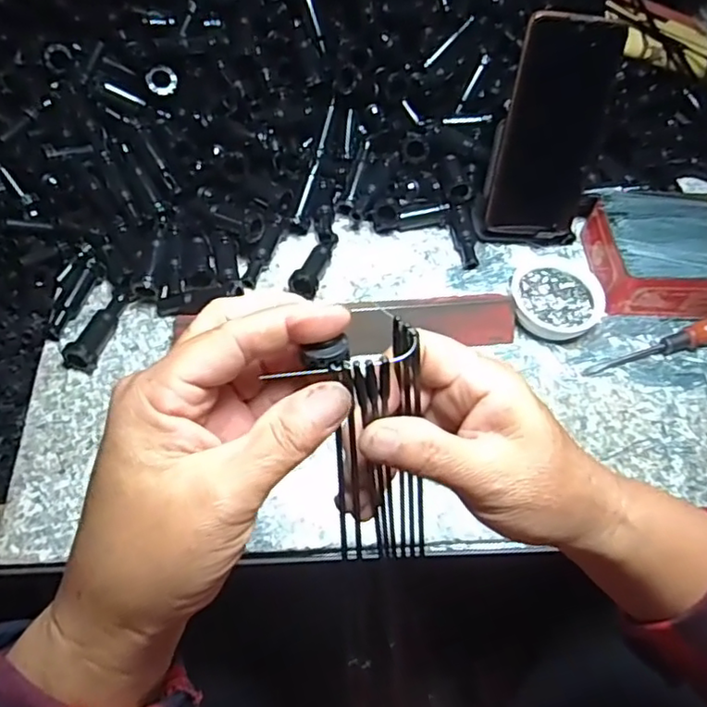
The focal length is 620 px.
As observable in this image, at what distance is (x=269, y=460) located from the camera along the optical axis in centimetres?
20.8

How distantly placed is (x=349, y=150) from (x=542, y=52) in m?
0.184

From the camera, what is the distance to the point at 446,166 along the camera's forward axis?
0.557 meters

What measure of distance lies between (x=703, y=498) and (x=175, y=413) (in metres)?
0.394

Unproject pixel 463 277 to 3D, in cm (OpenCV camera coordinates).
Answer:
(9.4, -6.6, 53.2)

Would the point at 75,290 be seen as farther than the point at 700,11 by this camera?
No

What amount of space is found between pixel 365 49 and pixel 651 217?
285mm

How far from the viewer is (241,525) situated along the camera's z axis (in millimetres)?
202

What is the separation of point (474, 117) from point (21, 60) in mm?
403

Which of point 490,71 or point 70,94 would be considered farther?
point 490,71

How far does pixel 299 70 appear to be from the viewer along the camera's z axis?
574 millimetres

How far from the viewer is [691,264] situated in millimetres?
503

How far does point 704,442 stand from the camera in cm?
46.5

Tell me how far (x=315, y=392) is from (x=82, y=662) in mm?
114

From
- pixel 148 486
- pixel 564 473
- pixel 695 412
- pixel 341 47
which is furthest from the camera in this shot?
pixel 341 47

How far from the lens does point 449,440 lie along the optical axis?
0.815ft

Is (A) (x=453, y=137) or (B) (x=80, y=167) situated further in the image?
(A) (x=453, y=137)

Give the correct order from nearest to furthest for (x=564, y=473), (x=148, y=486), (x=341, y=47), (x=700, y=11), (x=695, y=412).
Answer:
(x=148, y=486), (x=564, y=473), (x=695, y=412), (x=341, y=47), (x=700, y=11)

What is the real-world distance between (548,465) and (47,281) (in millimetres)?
408

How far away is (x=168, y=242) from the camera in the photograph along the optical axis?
498 mm

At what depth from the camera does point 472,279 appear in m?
0.532

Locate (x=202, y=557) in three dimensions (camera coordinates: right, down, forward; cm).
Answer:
(-4.7, 6.3, 19.3)

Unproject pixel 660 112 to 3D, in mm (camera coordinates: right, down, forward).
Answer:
(321, -252, 646)
